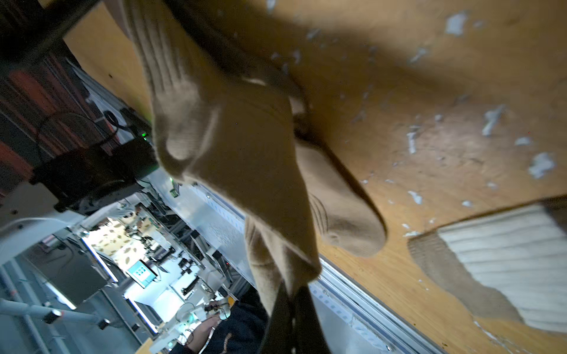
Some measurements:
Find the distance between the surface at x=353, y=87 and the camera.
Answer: roughly 10.2 centimeters
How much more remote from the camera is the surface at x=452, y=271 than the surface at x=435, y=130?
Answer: roughly 3.7 centimeters
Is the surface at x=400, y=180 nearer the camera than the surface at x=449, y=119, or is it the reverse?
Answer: the surface at x=449, y=119
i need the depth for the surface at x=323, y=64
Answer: roughly 10.5 centimeters
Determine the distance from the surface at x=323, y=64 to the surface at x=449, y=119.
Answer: roughly 6.3 centimeters
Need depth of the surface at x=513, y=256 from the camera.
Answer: roughly 9.9 centimeters
